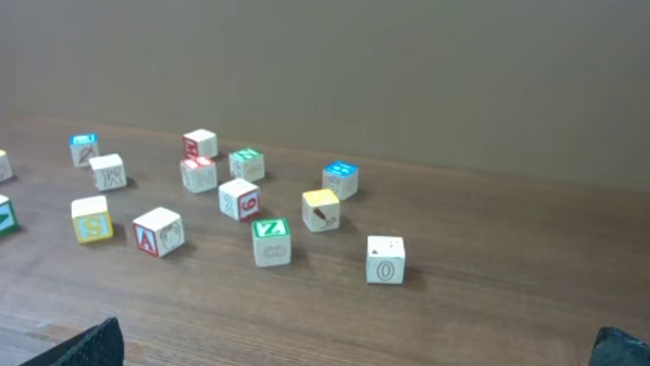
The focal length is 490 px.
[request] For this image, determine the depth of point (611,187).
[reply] It's 569 mm away.
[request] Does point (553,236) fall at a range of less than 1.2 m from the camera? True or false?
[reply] true
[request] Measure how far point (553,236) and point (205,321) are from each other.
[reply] I get 338 mm.
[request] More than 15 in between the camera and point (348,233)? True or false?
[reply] true
